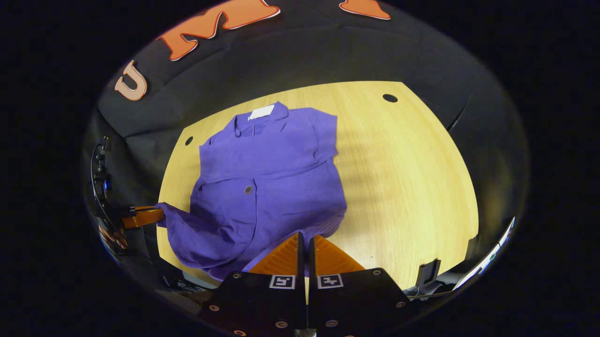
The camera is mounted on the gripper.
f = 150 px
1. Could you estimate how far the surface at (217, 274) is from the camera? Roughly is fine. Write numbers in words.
Twenty centimetres.
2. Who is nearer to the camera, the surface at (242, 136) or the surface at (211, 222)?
The surface at (211, 222).
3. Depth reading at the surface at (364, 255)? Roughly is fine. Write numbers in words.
Twenty-two centimetres.
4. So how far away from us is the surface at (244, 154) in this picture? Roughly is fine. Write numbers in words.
Thirty-eight centimetres.
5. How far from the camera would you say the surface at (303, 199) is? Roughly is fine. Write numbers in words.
Twenty-nine centimetres.
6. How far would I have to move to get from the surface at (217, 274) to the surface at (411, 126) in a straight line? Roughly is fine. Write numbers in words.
Sixty-three centimetres.
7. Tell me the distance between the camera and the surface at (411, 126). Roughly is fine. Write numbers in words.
Thirty-three centimetres.
